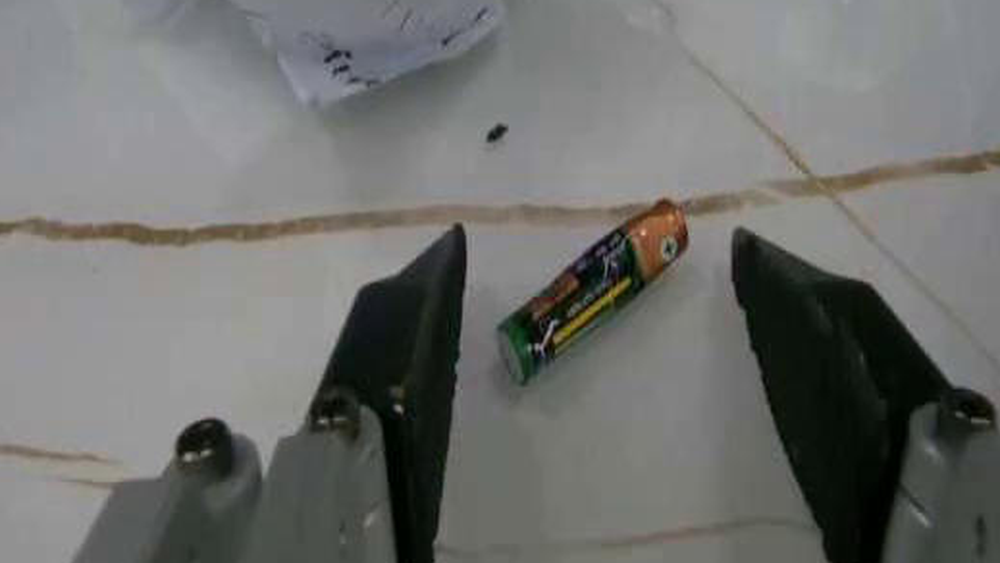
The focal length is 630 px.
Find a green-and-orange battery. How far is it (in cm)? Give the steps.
Position in the image: (594, 317)
Endpoints: (505, 358), (684, 215)
Size in pixels = √((684 - 505)² + (358 - 215)²) = 229 px
Physical size ≈ 4.8 cm
Distance from the camera = focal length × physical size / size in pixels = 630 × 4.8 / 229 = 13.2 cm
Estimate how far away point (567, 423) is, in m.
0.120
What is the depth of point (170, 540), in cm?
7.6
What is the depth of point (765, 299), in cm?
12.1
